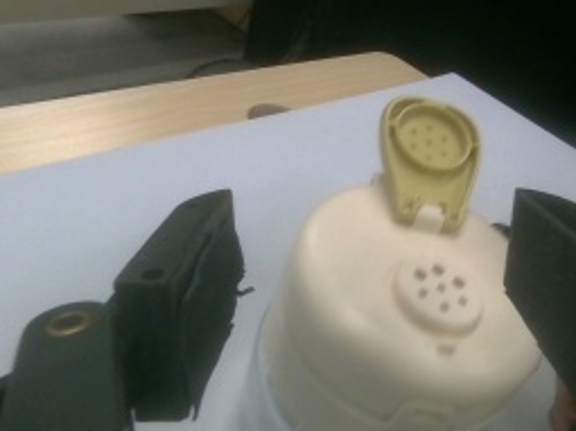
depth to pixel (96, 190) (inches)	11.8
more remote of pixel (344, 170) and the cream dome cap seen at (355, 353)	pixel (344, 170)
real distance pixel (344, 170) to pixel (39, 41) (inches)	63.9
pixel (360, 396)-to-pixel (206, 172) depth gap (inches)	8.0
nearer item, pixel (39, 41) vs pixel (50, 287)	pixel (50, 287)
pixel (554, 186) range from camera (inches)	16.4
